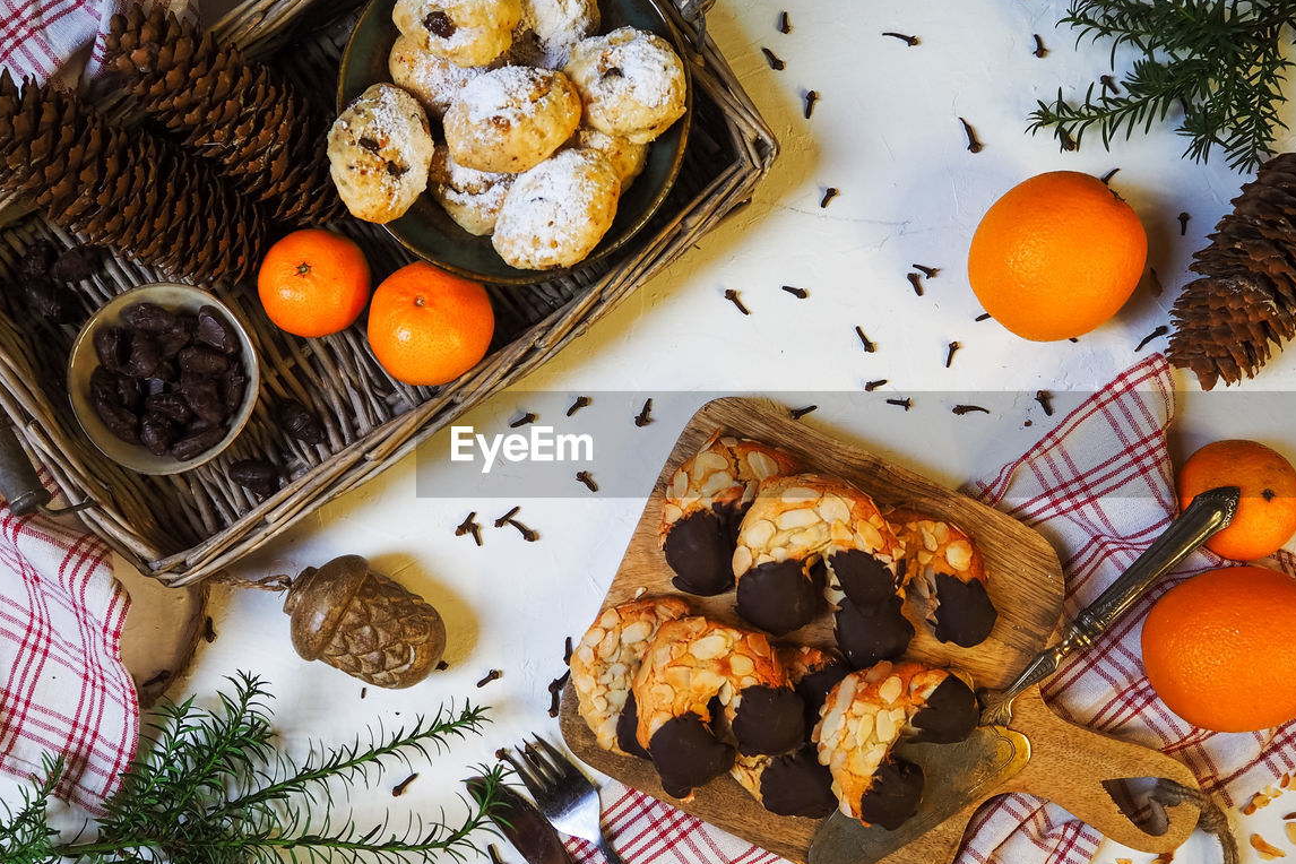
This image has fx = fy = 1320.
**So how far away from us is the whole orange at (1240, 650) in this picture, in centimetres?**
About 56.0 cm from the camera.

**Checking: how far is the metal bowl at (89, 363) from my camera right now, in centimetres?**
Roughly 57.6 cm from the viewpoint.

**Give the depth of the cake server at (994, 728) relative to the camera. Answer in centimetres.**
The depth is 59.6 cm.

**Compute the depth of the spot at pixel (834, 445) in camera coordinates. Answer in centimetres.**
61.1 cm.

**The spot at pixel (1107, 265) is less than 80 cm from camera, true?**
Yep

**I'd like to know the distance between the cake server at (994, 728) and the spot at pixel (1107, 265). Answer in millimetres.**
210 mm

